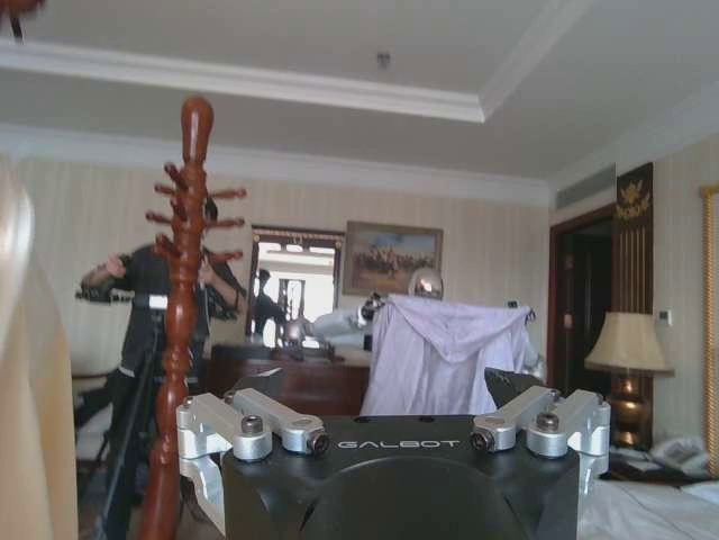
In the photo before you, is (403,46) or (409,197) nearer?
(403,46)

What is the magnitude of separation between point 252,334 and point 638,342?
2588mm

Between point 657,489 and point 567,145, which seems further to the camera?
point 567,145

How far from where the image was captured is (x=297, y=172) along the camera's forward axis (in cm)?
367.2

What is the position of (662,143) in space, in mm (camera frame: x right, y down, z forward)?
(1810, -792, 2643)

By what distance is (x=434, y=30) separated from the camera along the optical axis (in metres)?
2.18

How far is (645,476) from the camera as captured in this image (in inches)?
76.73

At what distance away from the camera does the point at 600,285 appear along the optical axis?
3.57m

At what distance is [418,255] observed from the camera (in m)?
3.72

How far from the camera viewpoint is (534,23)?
207.6 cm

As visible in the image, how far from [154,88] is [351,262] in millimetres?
1840

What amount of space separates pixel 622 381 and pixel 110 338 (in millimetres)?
3525

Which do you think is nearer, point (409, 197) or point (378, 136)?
point (378, 136)

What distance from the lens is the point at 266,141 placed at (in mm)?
3381

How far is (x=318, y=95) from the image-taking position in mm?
2691

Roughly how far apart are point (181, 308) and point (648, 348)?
236.0 cm

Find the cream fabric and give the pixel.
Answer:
(23, 371)

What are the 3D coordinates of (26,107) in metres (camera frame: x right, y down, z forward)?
(-2.320, -1.158, 3.035)
